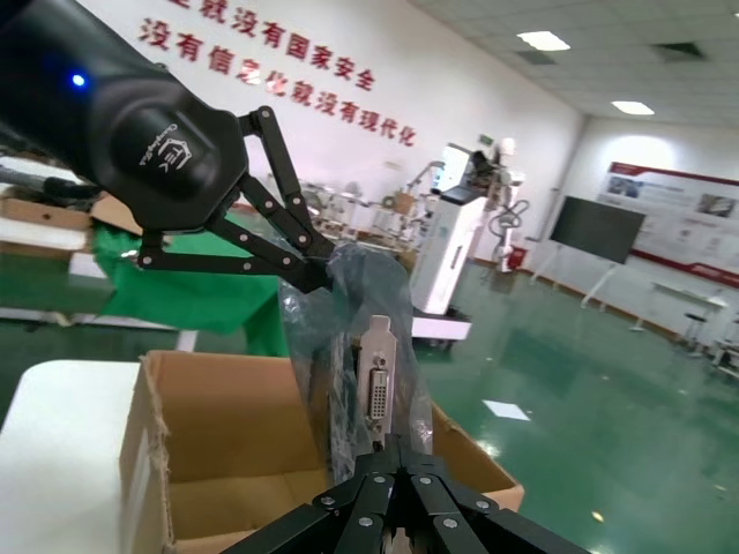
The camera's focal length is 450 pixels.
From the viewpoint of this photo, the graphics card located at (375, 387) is 0.2 metres away.
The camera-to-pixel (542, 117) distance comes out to 6.9 metres.
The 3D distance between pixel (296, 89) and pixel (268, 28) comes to 0.7 metres.
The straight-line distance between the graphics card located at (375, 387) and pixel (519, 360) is 3.7 metres.
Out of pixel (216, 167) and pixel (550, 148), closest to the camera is pixel (216, 167).
